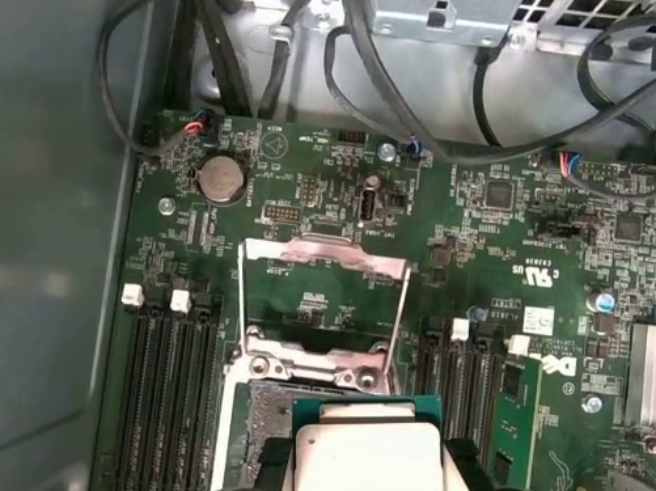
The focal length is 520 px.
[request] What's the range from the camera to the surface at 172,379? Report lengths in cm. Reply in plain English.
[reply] It's roughly 22.5 cm from the lens.
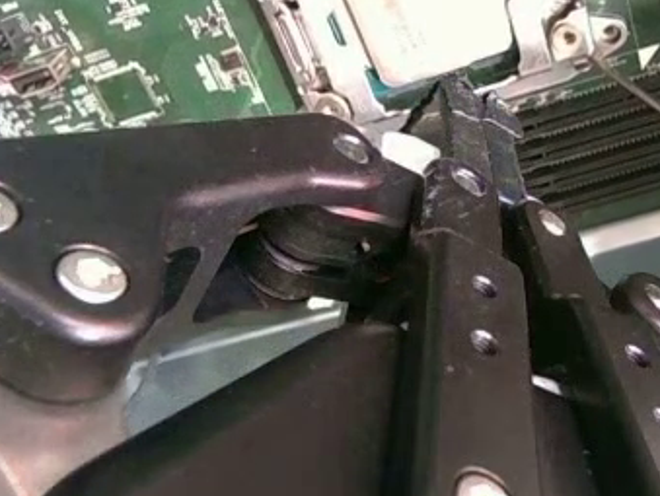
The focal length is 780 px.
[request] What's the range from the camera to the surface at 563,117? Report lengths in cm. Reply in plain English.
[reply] It's roughly 22.0 cm from the lens.
